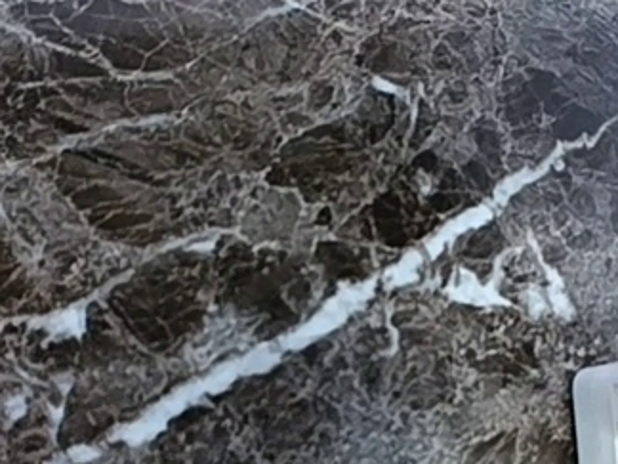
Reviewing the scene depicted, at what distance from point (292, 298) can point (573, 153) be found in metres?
0.101

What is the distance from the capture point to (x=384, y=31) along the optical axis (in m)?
0.165

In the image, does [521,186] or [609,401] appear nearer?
[609,401]

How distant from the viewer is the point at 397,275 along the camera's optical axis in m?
0.152

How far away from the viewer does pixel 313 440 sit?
0.136 meters

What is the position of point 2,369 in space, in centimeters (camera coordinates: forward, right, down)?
(11.5, -5.9, 2.6)

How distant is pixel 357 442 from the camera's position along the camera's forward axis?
14.0cm

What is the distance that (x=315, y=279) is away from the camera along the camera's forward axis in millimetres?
144

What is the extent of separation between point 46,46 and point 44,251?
4.4 cm

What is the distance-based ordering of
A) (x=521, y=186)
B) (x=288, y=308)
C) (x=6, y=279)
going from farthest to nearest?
(x=521, y=186)
(x=288, y=308)
(x=6, y=279)

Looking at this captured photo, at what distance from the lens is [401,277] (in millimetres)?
152

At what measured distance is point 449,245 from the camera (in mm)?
159

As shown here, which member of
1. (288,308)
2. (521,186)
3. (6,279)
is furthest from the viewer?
(521,186)

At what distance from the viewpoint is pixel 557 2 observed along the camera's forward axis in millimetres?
196

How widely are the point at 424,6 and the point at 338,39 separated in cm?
3.1

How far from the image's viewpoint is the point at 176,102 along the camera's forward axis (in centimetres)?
13.9

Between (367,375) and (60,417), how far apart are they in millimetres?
67

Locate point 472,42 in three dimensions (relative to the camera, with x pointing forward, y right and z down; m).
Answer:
(0.176, 0.046, -0.054)

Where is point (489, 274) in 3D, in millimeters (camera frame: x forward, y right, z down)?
(162, 46, 11)

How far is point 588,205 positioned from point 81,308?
0.142 metres

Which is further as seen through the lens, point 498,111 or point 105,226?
point 498,111

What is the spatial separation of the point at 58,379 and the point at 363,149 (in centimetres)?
8.6

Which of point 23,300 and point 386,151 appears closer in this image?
point 23,300
